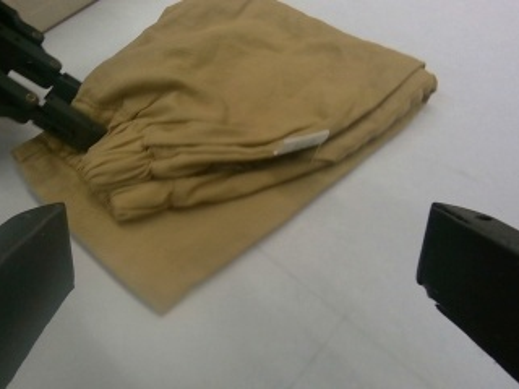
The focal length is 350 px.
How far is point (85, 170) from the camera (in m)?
0.188
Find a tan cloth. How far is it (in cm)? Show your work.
Pixel: (239, 76)
Opposite edges: (80, 237), (333, 29)
Size in the image = sqrt((333 - 80)^2 + (237 - 29)^2) = 328 px
True size ≈ 22.1 cm
Depth = focal length * true size / size in the image = 350 * 22.1 / 328 = 23.6 cm
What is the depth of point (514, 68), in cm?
23.4
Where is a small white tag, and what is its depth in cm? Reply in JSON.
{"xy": [302, 141], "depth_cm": 19.0}
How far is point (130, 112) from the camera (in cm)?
21.4
